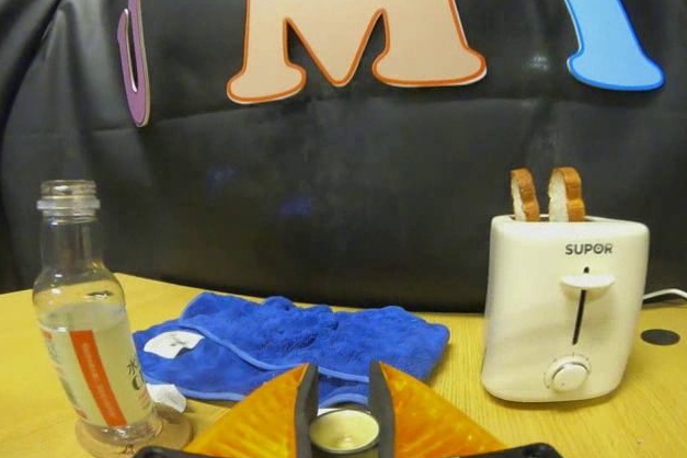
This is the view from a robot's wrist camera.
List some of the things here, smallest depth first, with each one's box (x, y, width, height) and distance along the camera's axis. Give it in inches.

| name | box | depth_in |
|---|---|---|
| clear plastic bottle | [33, 180, 129, 267] | 5.8 |
| bread slice | [548, 167, 37, 55] | 11.3 |
| bread slice | [511, 169, 29, 52] | 11.6 |
| blue towel | [133, 293, 316, 114] | 12.8 |

